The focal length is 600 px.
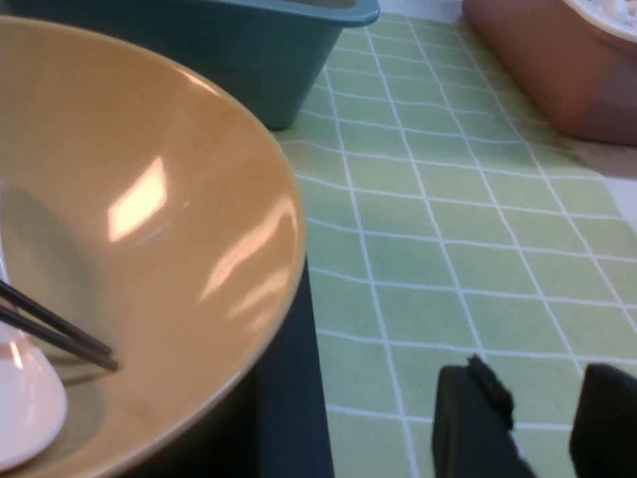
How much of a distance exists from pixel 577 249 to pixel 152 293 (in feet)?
0.859

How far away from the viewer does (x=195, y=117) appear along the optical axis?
26.0 cm

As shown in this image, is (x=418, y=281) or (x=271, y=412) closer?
(x=271, y=412)

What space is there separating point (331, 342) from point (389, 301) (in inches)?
1.73

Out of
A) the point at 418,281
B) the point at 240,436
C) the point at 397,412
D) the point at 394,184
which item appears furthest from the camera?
the point at 394,184

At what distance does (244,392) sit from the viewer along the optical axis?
231 millimetres

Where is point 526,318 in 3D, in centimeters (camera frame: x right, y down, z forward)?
(10.9, 4.2, 32.2)

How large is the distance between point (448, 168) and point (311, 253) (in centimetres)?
14.2

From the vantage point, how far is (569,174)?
443mm

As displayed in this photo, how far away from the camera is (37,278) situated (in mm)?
257

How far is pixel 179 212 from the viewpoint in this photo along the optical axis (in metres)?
0.262

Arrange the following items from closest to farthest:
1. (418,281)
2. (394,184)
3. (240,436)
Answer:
(240,436)
(418,281)
(394,184)

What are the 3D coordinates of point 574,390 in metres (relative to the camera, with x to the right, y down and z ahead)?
(0.122, 0.072, 0.291)

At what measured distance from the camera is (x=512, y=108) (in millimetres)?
506

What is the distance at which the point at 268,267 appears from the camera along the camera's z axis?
209mm

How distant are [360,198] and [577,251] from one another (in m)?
0.137

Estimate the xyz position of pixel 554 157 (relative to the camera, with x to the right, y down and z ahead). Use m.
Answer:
(0.176, -0.061, 0.459)

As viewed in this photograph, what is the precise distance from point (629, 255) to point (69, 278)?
326 millimetres

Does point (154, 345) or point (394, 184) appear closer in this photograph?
point (154, 345)

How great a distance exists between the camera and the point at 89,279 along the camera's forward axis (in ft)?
0.858

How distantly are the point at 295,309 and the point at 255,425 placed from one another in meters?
0.060

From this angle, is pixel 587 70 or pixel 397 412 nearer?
pixel 397 412

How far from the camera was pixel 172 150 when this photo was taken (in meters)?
0.266
